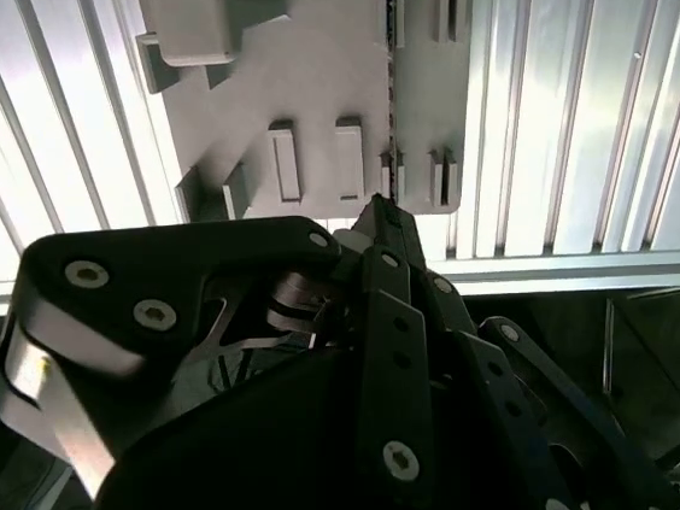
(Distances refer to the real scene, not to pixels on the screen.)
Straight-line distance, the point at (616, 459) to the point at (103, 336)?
0.094 m
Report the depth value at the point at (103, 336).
0.070 m
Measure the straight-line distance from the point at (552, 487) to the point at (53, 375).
0.079 m
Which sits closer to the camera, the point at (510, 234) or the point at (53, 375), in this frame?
the point at (53, 375)
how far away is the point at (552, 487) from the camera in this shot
0.072 m
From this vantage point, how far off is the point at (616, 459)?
0.090 m
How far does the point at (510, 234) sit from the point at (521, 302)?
1.055 m
